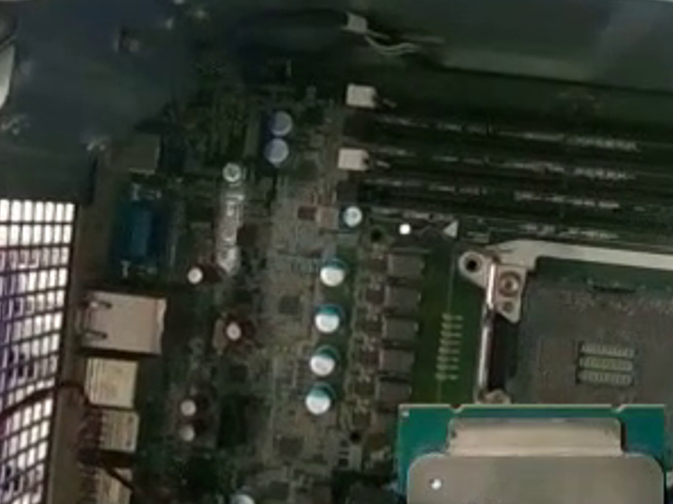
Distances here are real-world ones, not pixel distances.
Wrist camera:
direct distance the spot at pixel column 283, row 496–the spot at pixel column 476, row 14:
170 mm.
nearer of the spot at pixel column 283, row 496 and the spot at pixel column 671, row 69:
The spot at pixel column 671, row 69.
the spot at pixel column 139, row 116 distance from viewpoint:
253 mm.
the spot at pixel column 264, row 30 distance from viewpoint:
273 mm.
the spot at pixel column 494, row 475 camera depth:
145 mm.
the spot at pixel column 399, row 330 z-depth:
294 mm.
the spot at pixel column 476, row 14 z-depth:
236 mm.
